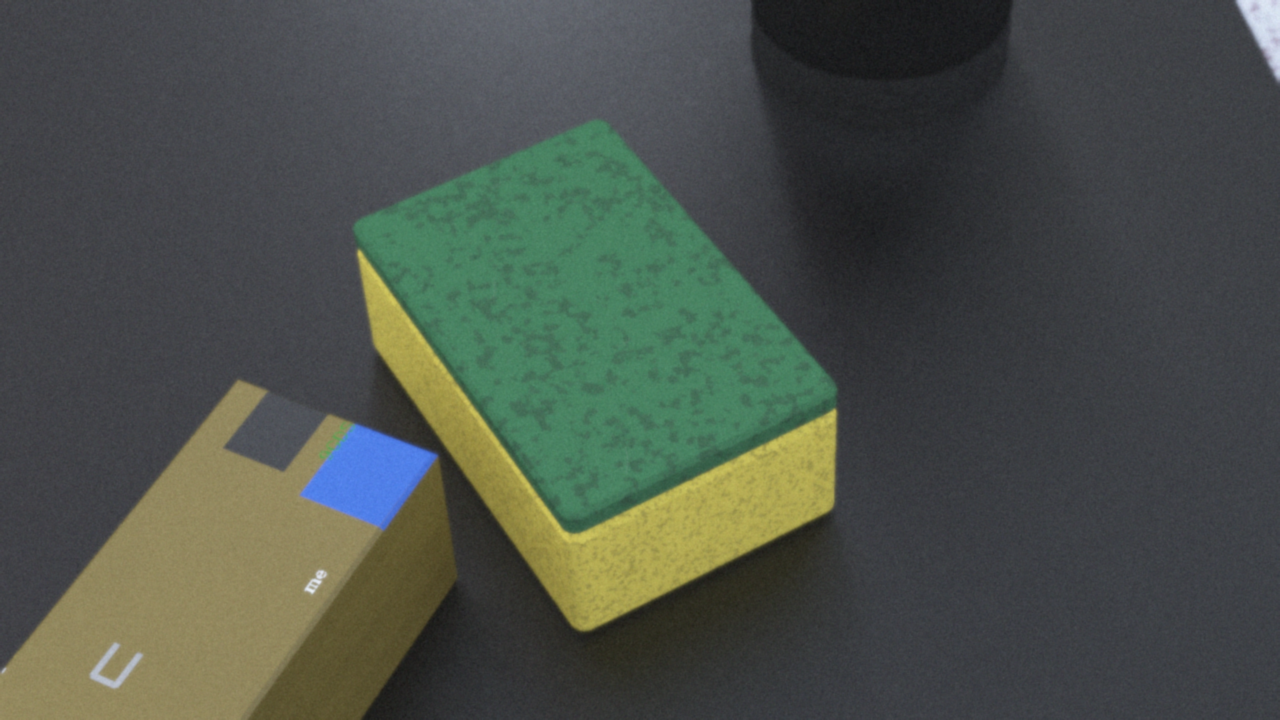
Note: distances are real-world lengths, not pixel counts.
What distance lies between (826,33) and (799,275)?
5.5 cm

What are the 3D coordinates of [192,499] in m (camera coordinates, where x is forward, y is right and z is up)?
(0.437, -0.080, -0.025)

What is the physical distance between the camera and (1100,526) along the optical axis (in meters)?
0.473

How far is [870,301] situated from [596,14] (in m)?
0.113

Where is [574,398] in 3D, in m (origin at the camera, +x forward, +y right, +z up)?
(0.452, -0.012, -0.007)

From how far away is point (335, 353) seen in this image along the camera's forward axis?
0.512 meters

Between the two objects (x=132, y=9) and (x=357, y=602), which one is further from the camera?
(x=132, y=9)

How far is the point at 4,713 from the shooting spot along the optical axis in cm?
40.8

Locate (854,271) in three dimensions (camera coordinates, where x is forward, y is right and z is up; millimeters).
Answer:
(522, 46, 19)

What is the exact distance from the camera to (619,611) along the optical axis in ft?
1.510

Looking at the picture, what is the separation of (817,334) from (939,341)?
0.083 ft

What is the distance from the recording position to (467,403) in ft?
1.517

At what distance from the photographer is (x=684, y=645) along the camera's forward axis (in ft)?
1.504

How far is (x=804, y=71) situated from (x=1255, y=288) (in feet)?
0.362

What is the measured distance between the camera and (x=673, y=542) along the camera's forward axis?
17.90 inches

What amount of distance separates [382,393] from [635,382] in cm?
7.3

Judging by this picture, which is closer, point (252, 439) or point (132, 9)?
point (252, 439)

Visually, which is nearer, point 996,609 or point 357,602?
point 357,602

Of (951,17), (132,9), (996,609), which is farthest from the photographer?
(132,9)

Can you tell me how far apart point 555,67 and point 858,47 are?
7.7 centimetres

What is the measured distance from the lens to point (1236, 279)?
516mm

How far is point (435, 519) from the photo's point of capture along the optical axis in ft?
1.480

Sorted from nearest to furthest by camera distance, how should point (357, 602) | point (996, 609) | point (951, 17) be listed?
point (357, 602) → point (996, 609) → point (951, 17)
